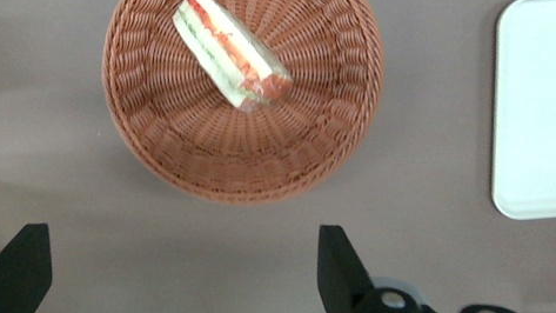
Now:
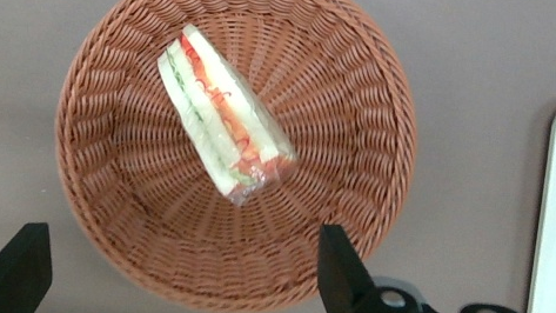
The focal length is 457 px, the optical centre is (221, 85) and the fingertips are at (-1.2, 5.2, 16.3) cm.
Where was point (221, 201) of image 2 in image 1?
[238, 122]
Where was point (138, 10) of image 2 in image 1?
out of view
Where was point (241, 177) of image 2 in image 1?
[247, 92]
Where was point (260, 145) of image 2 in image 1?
[259, 68]
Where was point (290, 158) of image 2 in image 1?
[285, 77]
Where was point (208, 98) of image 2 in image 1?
[215, 40]
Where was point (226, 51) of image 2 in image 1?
[225, 2]
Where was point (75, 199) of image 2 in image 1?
[126, 133]
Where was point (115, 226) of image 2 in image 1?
[160, 151]
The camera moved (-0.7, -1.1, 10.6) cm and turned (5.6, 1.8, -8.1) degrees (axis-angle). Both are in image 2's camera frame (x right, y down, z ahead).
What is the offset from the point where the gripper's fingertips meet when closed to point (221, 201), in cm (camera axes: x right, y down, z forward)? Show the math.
Match in image 1: (238, 122)
Lens distortion: small
Corrected for the turn = (238, 122) rotated by (-5.6, -1.8, 8.1) degrees = (215, 168)
Shift in y = 168 - 201 = -33 px
Pixels from centre = 168 - 85 = 83 px
Depth = (focal length × move down - pixels from centre × move ahead) / shift = (457 × (-1.1) - 83 × 10.6) / (-33) = (-502.7 - 879.8) / (-33) = -1382.5 / (-33) = 41.9 cm
Right of the camera = (x - centre x) × depth / focal length = (221 - 221) × 41.9 / 457 = 0.0 cm
Down from the camera = (y - centre y) × depth / focal length = (201 - 85) × 41.9 / 457 = 10.6 cm
Offset = (right, down, depth) - fingertips = (0.0, 10.6, 41.9) - (-1.2, 5.2, 16.3) = (1.2, 5.4, 25.6) cm
If I closed now, would that point be between the fingertips? no
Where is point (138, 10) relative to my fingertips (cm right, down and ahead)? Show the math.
Match in image 1: out of view, so can't triangulate
Depth ≈ 36.3 cm
Right of the camera = (x - centre x) × depth / focal length = (138 - 221) × 36.3 / 457 = -6.6 cm
Down from the camera = (y - centre y) × depth / focal length = (10 - 85) × 36.3 / 457 = -6.0 cm
Offset = (right, down, depth) - fingertips = (-6.6, -6.0, 36.3) - (-1.2, 5.2, 16.3) = (-5.4, -11.2, 20.0) cm
If I closed now, would that point be between the fingertips? no
